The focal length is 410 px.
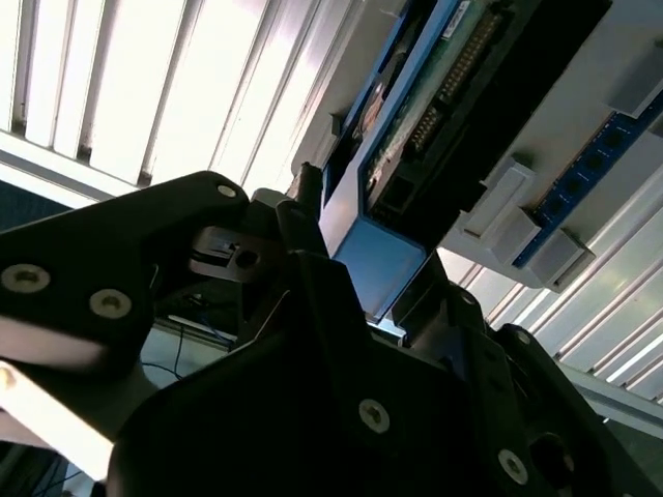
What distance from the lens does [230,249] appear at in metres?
0.10

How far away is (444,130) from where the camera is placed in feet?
0.33

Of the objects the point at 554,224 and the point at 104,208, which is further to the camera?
the point at 554,224

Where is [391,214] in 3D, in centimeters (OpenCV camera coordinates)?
(1.6, -0.8, 11.1)

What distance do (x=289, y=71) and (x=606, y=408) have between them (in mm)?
402

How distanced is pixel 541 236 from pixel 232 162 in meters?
0.20

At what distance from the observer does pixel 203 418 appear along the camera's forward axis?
0.06 meters

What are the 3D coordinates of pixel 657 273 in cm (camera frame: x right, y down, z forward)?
(24.3, 2.1, 30.1)

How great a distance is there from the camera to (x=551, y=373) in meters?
0.11

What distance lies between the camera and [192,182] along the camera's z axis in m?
0.10

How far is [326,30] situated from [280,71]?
0.112 ft

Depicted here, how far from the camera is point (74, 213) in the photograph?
0.08 metres

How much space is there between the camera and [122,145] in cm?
25.8

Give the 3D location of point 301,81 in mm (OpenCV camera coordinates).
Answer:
(-16, -94, 236)

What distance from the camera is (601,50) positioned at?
0.715 feet

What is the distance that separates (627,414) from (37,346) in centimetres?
47.7

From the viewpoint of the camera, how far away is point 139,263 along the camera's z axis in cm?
7.6

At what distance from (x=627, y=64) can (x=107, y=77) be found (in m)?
0.29

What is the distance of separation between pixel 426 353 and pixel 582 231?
0.731 feet

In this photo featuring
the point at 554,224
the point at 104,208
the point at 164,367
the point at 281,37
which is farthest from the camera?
the point at 164,367

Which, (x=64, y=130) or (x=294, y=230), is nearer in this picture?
(x=294, y=230)

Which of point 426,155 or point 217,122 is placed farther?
point 217,122

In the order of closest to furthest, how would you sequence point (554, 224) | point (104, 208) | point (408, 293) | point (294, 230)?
point (104, 208), point (294, 230), point (408, 293), point (554, 224)
